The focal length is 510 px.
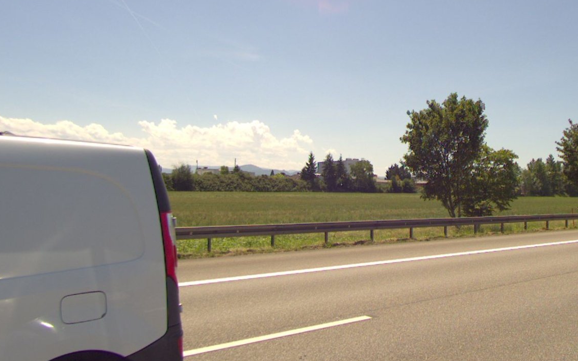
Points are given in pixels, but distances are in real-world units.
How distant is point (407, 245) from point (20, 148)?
13.6 metres

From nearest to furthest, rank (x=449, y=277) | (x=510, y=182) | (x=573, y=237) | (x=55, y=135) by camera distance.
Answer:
(x=55, y=135) → (x=449, y=277) → (x=573, y=237) → (x=510, y=182)

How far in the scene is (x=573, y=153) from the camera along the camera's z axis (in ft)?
125

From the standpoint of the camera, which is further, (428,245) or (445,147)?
(445,147)

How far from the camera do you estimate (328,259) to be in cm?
1202

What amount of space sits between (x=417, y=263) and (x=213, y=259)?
16.0 ft

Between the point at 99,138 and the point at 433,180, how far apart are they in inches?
1036

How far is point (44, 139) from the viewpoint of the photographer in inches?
111

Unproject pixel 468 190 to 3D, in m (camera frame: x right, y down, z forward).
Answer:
(11.36, 0.62, 30.91)

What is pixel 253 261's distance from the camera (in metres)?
11.9

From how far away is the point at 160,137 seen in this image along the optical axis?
10.3 feet

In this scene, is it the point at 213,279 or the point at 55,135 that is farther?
the point at 213,279

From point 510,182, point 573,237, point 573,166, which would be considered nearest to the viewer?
point 573,237

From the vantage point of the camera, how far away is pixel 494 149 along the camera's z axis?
98.8 feet

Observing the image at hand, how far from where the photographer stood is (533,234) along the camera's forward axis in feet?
61.5

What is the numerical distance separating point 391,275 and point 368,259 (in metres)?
2.49

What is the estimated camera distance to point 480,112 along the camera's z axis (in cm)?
2694

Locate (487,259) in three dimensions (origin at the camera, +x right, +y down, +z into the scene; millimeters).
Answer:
(4699, 1801, 11463)

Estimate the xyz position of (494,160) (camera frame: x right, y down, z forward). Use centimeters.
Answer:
(1313, -126, 3115)

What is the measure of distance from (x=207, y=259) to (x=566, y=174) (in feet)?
118

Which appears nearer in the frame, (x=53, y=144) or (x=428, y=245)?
(x=53, y=144)

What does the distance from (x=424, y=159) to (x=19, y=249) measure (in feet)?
87.9

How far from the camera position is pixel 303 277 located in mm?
9409
